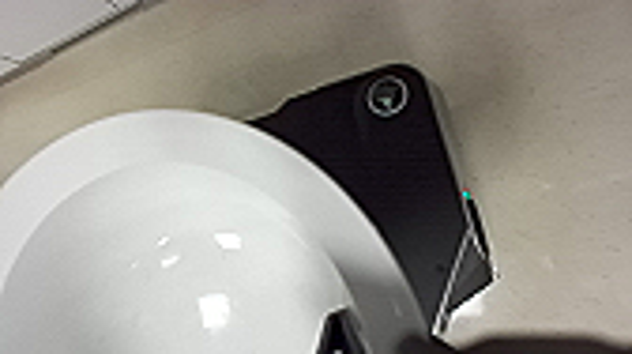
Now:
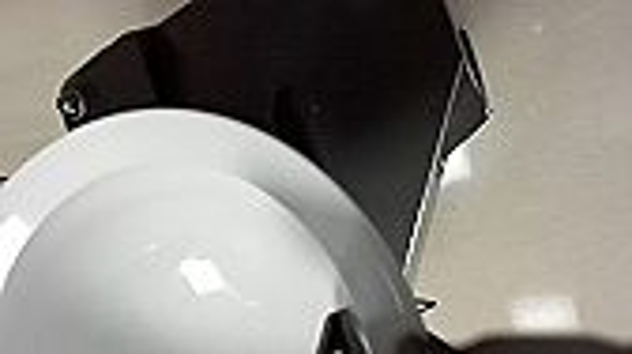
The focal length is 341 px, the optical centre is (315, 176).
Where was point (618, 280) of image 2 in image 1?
out of view
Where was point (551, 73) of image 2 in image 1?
[557, 241]
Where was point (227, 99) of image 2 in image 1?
hidden
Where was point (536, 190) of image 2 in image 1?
out of view
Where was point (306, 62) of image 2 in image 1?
hidden
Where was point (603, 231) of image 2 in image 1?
out of view
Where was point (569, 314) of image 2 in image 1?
out of view
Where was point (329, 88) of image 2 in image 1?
hidden
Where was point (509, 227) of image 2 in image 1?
out of view
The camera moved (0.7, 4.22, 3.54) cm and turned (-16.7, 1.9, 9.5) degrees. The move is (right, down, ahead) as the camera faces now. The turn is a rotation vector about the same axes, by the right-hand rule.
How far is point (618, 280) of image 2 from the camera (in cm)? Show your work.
In image 1: out of view, so can't triangulate
Depth by eye ≈ 62.8 cm
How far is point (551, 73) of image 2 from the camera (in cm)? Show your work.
In image 1: (557, 241)
Lens distortion: small
With the camera's turn undone = (557, 241) rotated by (16.7, -1.9, -9.5) degrees = (540, 102)
Shift in y = 102 − 73 = 29 px
Pixels from centre = 102 − 176 = -74 px
Depth = (focal length × move down − pixels from centre × move ahead) / shift = (341 × 4.22 − (-74) × 3.54) / 29 = (1439.02 − (-261.96)) / 29 = 1700.98 / 29 = 58.7 cm
